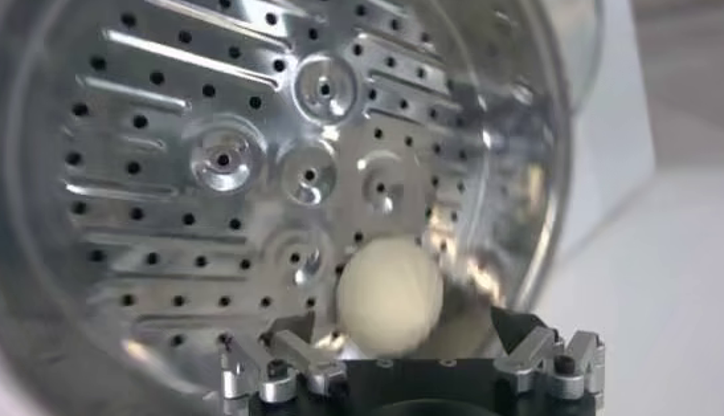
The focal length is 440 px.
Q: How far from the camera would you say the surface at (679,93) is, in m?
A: About 0.717 m from the camera.
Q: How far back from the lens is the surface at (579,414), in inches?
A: I'd estimate 5.3 in.
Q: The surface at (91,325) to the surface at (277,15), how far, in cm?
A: Approximately 18.6 cm.
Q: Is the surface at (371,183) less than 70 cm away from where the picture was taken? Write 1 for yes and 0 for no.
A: 1
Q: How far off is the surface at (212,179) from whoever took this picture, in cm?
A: About 24.0 cm.
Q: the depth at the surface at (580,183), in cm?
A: Approximately 58.8 cm.
